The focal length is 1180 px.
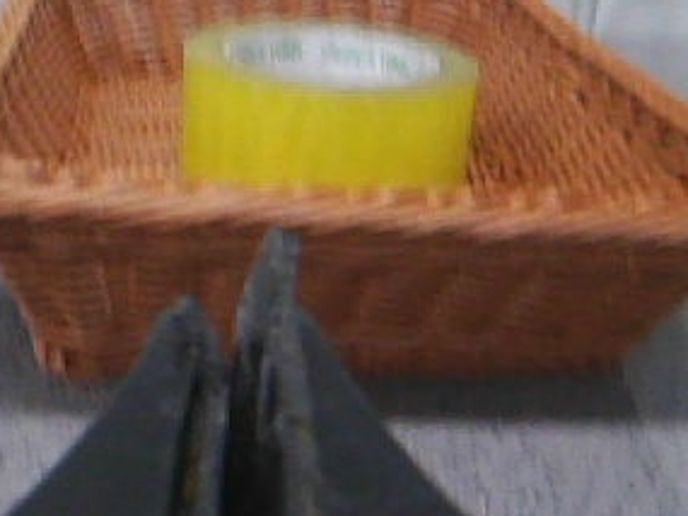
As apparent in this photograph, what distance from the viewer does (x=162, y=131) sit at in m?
0.521

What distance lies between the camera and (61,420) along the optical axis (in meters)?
0.318

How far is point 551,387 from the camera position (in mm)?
360

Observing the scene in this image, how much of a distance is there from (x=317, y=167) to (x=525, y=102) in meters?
0.133

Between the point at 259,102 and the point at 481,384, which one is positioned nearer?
the point at 481,384

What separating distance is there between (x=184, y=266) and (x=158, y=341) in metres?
0.193

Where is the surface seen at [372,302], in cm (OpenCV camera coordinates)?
(0.8, 1.2, 31.9)

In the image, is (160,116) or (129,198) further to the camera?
(160,116)

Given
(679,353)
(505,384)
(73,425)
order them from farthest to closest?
(679,353) → (505,384) → (73,425)

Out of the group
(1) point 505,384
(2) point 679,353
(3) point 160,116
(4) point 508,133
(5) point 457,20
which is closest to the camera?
(1) point 505,384

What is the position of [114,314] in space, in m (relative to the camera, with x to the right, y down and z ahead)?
(-0.061, 0.015, 0.317)

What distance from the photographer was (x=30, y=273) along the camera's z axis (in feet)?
1.008

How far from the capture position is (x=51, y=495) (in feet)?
0.270

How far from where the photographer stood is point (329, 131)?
395 millimetres

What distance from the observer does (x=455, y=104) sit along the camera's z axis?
41.5 cm

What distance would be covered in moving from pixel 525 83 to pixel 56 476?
1.445ft

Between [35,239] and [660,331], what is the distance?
209mm

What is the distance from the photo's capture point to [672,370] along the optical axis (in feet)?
1.232

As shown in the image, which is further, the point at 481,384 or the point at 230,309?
the point at 481,384

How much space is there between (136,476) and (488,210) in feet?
0.743

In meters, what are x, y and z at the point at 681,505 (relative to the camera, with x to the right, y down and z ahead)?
(0.083, 0.060, 0.312)

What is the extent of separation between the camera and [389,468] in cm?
8.9
